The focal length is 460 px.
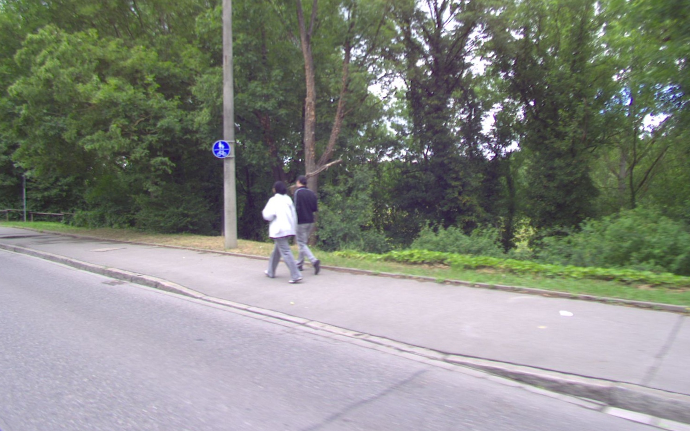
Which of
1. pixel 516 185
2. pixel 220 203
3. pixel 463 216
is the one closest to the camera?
pixel 463 216

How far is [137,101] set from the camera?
15587mm

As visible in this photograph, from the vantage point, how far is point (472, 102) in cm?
2380

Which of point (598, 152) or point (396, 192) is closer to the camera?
point (598, 152)

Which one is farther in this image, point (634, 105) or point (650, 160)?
point (650, 160)

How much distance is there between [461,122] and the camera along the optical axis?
24.1 m

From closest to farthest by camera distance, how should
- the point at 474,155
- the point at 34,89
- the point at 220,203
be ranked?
the point at 34,89 < the point at 474,155 < the point at 220,203

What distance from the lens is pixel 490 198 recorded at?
88.7 ft

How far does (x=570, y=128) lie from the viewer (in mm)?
19192

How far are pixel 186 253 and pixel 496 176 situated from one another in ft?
65.7

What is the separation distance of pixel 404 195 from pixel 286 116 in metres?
10.3

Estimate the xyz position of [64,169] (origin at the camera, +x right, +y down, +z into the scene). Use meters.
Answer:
(-12.48, -2.02, 20.62)

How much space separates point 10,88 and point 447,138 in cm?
1657

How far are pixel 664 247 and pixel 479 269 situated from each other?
157 inches

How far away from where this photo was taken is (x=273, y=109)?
14513 millimetres

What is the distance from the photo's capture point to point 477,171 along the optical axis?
899 inches

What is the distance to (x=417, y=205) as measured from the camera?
75.6ft

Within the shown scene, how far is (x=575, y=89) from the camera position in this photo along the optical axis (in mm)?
20887

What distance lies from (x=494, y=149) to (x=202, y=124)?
64.3 ft

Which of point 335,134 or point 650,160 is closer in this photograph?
point 335,134

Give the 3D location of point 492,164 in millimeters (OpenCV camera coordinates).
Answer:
(8669, -2934, 27102)

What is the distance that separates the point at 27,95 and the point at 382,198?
26.2 m

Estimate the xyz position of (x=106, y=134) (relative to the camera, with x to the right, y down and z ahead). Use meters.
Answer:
(-8.11, -2.69, 15.71)
